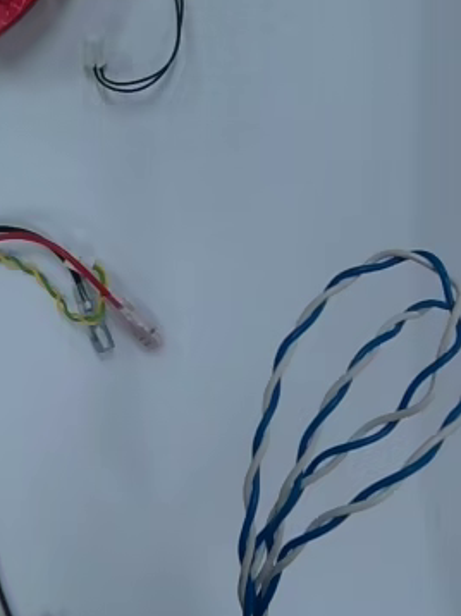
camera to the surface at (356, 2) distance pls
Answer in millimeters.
198 millimeters

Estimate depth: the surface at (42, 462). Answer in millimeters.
220 millimeters

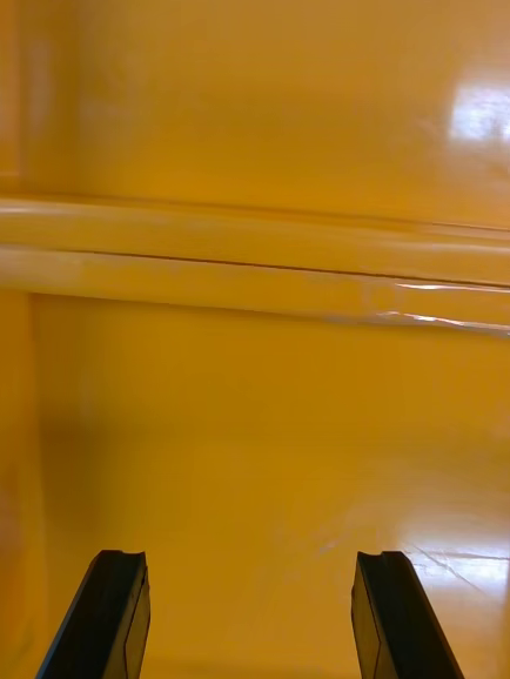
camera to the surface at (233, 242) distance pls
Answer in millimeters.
156 millimeters

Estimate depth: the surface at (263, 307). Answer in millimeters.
161 millimeters

